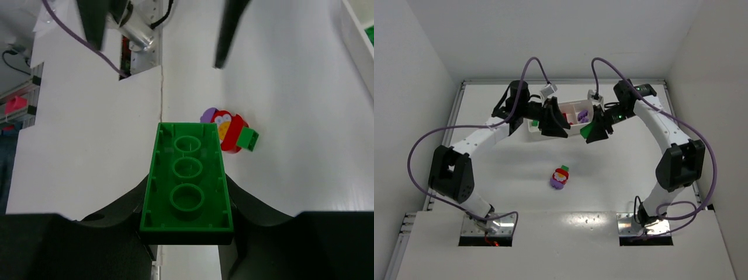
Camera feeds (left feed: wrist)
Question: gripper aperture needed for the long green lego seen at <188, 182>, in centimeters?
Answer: approx. 3.2 cm

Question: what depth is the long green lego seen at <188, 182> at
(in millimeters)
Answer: approx. 96 mm

